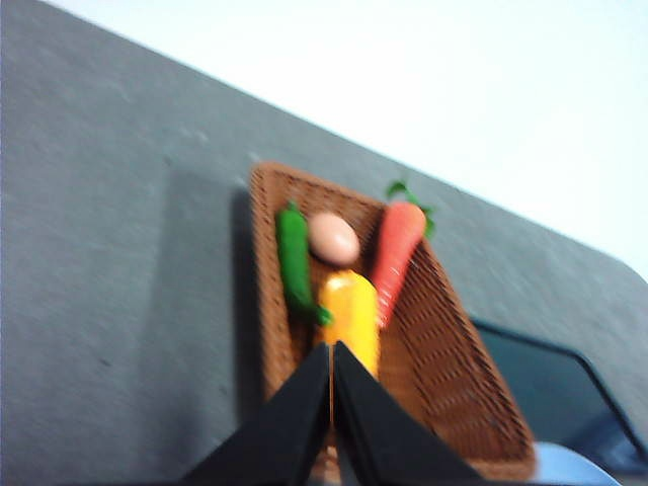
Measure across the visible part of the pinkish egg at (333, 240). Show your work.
Actual size ~ 5.1 cm
Endpoints: (332, 213), (335, 267)
Size in pixels = sqrt((335 - 332)**2 + (267 - 213)**2) = 54 px
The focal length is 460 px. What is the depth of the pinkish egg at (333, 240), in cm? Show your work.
Distance = focal length * actual size / size in pixels = 460 * 5.1 / 54 = 43.4 cm
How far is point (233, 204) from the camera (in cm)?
46.7
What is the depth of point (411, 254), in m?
0.469
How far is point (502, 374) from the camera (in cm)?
47.6
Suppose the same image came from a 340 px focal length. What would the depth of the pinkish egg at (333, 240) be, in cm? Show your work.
Distance = focal length * actual size / size in pixels = 340 * 5.1 / 54 = 32.1 cm
